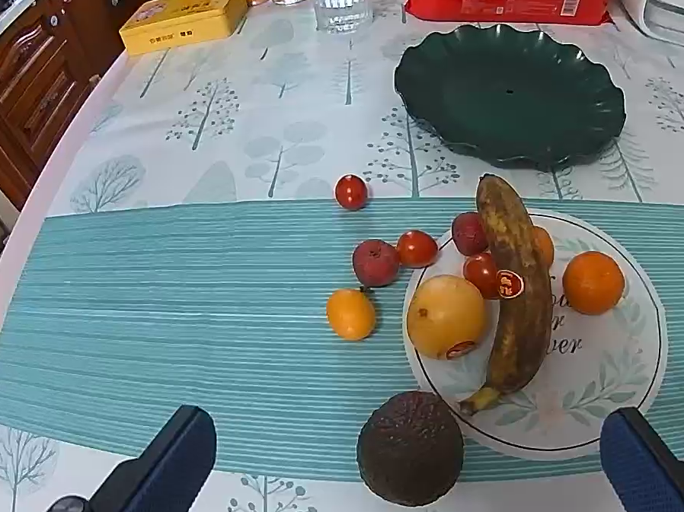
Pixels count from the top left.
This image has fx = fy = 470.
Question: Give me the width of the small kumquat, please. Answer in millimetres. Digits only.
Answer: 33

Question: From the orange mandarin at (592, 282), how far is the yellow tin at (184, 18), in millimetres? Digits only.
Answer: 613

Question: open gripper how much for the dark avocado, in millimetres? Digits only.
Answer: 59

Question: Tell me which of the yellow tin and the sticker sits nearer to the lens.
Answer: sticker

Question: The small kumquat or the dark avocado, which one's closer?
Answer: dark avocado

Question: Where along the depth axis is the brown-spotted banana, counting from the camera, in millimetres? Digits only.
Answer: 295

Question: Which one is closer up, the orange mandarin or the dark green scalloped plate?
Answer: orange mandarin

